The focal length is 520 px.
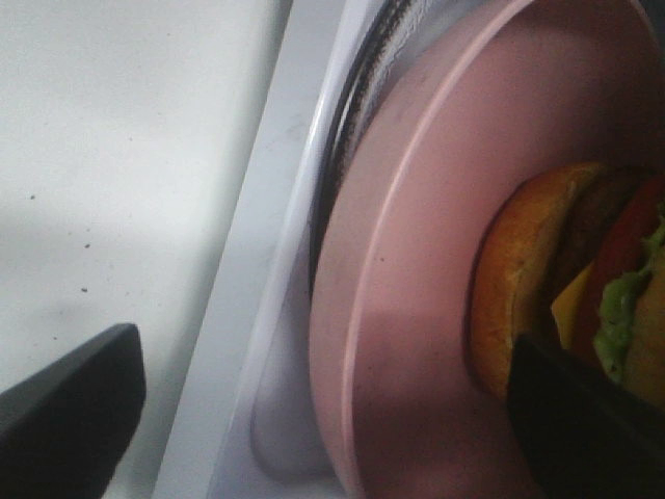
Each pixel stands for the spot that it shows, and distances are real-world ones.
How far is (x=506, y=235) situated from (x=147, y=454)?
0.493 feet

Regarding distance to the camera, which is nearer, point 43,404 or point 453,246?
point 43,404

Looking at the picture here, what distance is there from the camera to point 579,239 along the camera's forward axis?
0.182 metres

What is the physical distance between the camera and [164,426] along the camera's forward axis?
18.3 cm

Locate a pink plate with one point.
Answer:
(426, 218)

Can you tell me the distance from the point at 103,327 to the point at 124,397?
63mm

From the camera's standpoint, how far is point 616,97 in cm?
20.8

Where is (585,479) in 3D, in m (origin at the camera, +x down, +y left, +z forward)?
(0.044, -0.045, 0.093)

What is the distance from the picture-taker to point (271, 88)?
16.5cm

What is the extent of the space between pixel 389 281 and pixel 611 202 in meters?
0.083

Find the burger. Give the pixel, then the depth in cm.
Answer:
(587, 265), 17.4 cm

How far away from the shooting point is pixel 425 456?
19.7 centimetres

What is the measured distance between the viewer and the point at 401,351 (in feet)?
0.619

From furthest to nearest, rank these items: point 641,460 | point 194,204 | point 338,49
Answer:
point 194,204 → point 338,49 → point 641,460

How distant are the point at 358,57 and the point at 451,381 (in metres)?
0.134

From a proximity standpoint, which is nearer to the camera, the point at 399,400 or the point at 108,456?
the point at 108,456

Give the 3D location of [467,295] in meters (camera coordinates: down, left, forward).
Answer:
(0.026, -0.053, 0.208)

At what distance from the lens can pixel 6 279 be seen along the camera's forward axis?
0.144m

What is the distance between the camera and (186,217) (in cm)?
17.6
